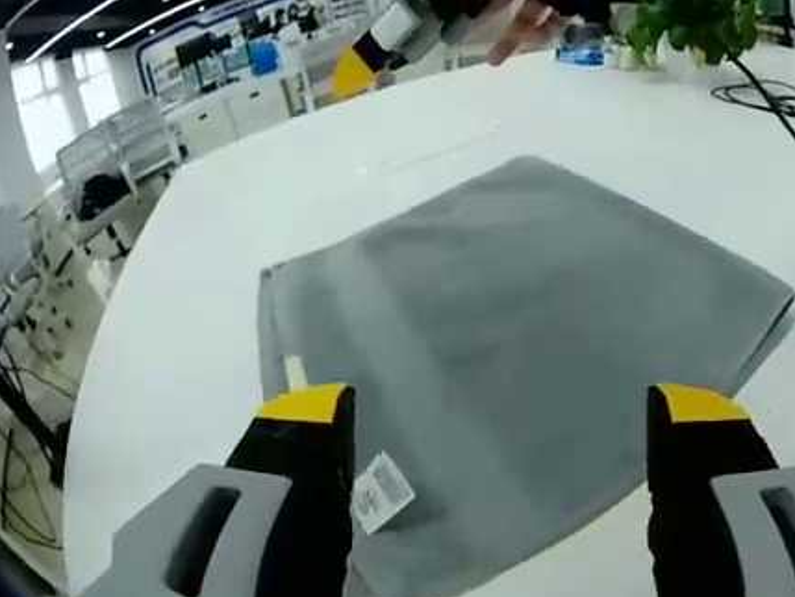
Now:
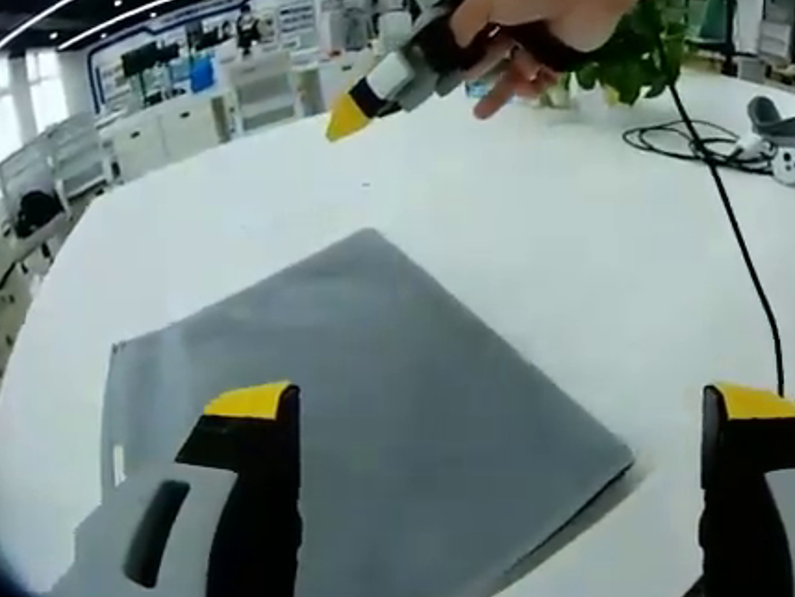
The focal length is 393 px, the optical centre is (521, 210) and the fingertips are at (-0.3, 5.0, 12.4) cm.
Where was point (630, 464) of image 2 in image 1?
[792, 298]
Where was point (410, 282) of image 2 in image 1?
[572, 188]
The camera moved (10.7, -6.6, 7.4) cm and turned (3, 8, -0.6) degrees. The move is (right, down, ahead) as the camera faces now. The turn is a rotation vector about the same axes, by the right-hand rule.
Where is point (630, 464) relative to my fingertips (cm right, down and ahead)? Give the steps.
Same point in image 1: (792, 298)
Lens distortion: too large to triangulate
Depth by eye ~ 19.0 cm
Right of the camera ~ 6.5 cm
Down from the camera ~ 15.0 cm
Offset = (right, down, depth) - fingertips = (6.5, 15.0, 19.0) - (-0.3, 5.0, 12.4) = (6.8, 10.0, 6.6) cm
If I closed now, would that point be between the fingertips? no
